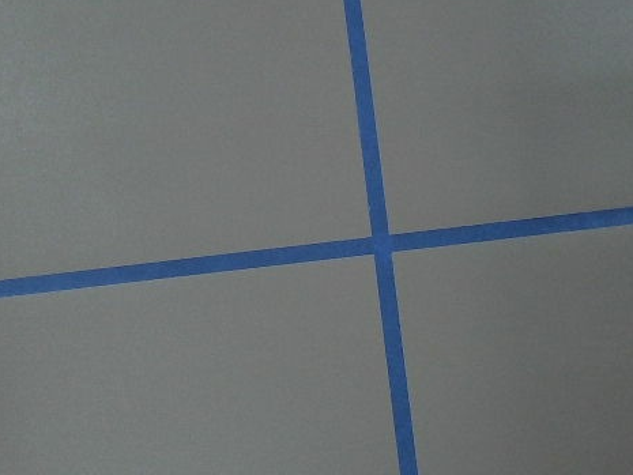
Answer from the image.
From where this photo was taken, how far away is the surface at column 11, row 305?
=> 37.1 centimetres.
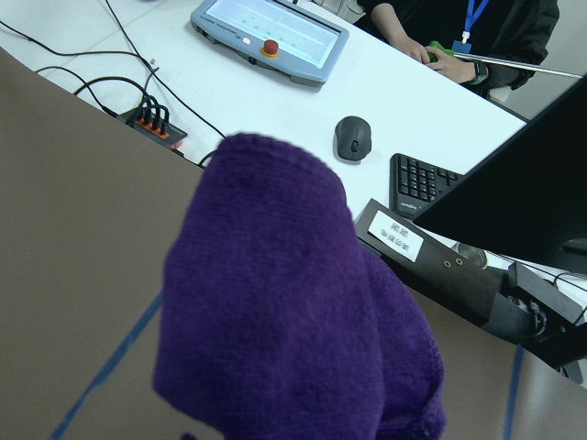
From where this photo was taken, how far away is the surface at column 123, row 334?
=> 41.2 centimetres.
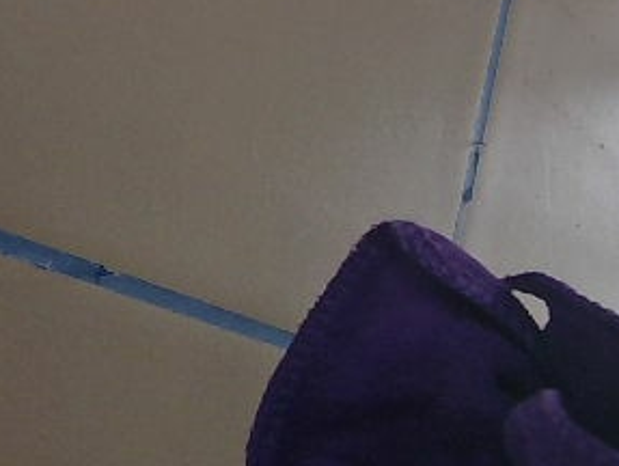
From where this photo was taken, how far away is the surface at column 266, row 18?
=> 54.9 centimetres.
